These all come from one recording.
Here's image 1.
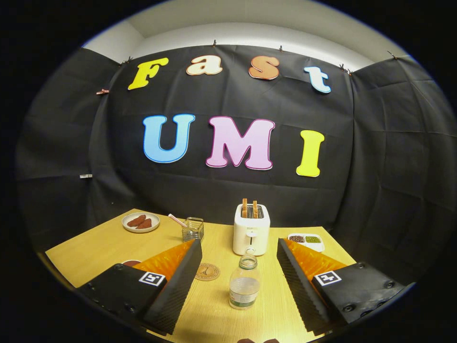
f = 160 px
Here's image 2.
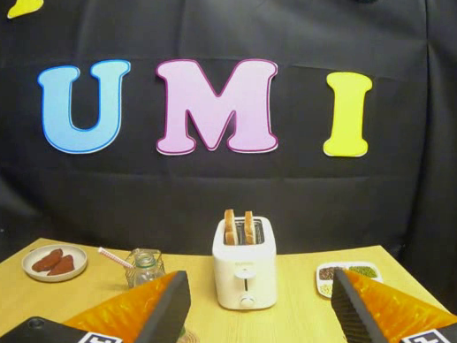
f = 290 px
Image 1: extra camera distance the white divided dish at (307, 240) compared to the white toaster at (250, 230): 85 mm
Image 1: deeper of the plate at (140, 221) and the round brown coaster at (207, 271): the plate
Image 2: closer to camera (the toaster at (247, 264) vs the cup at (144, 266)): the toaster
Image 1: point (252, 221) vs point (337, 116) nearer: point (252, 221)
